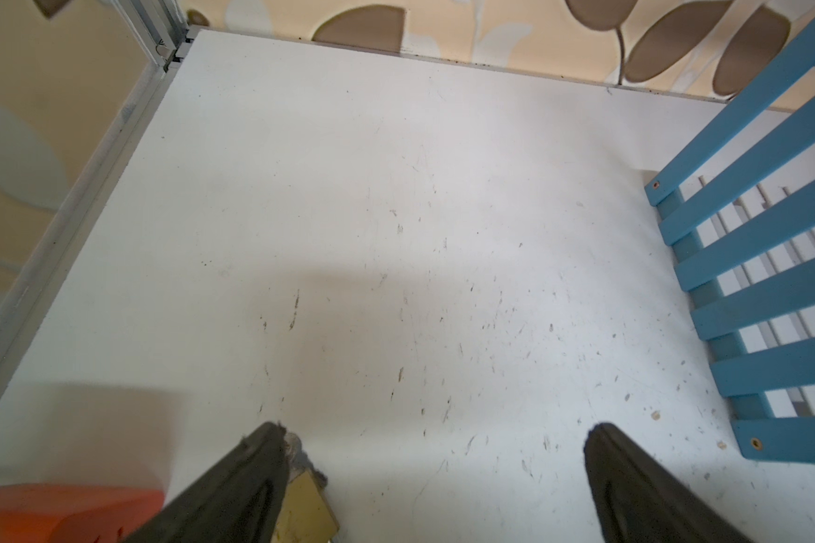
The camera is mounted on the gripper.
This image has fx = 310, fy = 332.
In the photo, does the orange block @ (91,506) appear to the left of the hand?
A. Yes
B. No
A.
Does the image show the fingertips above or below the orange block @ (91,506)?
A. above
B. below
A.
